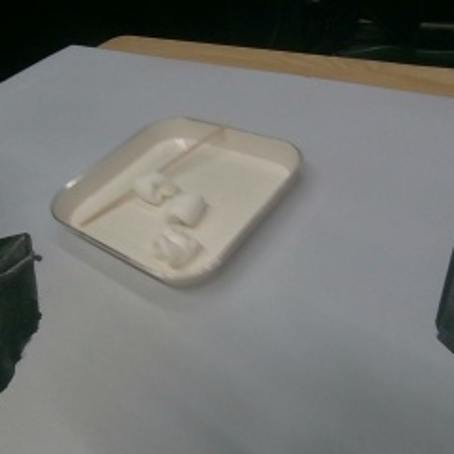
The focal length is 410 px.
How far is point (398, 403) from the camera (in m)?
0.182
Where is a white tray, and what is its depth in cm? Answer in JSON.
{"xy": [235, 165], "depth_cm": 33.2}
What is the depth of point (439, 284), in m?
0.222
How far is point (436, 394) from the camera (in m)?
0.183
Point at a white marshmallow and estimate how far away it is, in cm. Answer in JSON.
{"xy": [184, 212], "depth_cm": 29.3}
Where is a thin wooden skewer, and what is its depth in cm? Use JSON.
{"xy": [210, 137], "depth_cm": 35.4}
